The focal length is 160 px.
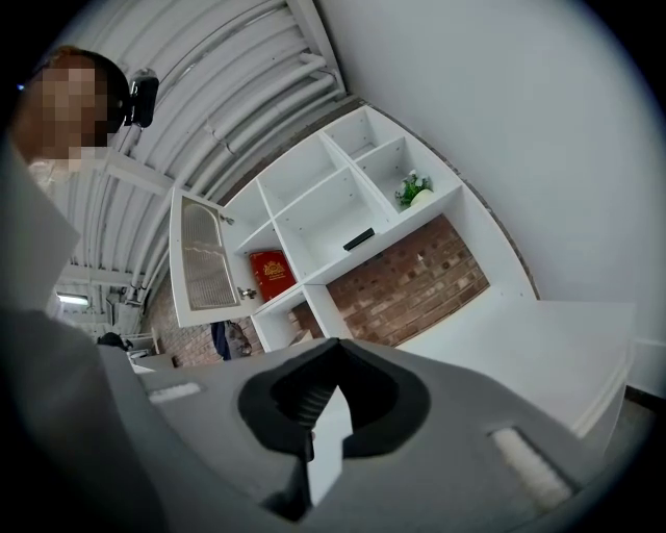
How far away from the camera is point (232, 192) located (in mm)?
1323

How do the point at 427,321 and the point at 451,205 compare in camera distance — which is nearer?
the point at 451,205

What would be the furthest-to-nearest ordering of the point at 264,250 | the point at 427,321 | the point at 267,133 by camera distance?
1. the point at 267,133
2. the point at 264,250
3. the point at 427,321

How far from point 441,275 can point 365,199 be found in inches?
21.63

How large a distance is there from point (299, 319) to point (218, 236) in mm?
645

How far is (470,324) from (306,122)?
191.2 centimetres

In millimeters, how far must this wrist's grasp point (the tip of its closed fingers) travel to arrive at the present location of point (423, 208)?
571

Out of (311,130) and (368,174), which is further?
(311,130)

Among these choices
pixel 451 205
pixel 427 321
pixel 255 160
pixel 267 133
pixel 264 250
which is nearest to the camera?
pixel 451 205

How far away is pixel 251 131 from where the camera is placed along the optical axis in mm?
954

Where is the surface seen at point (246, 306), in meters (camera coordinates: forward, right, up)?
(0.636, -0.398, -0.188)

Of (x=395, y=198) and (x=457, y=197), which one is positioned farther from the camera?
(x=395, y=198)

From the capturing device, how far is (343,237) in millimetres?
835

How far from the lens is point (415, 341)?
0.66 metres

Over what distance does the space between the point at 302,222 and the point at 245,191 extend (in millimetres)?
400

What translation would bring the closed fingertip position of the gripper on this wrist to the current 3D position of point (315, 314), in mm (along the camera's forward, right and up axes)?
(449, -64, -131)

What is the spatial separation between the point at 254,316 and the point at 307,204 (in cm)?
57.0

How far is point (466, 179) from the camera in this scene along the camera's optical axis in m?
0.74

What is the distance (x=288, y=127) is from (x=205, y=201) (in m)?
1.03

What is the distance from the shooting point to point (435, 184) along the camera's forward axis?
592mm

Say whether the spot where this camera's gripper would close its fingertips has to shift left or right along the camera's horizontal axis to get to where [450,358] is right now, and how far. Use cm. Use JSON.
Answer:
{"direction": "right", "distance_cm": 43.9}

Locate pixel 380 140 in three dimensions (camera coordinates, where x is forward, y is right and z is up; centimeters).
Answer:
(76.2, 26.1, 72.6)

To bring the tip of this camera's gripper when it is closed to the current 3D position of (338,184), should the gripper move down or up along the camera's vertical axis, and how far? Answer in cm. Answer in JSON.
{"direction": "up", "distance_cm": 42.2}

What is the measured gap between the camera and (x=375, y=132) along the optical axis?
2.454 ft

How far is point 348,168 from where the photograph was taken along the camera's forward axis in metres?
0.61

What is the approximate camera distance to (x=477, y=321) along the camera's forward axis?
54.2cm

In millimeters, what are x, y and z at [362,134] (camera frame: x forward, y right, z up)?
(796, 165, 791)
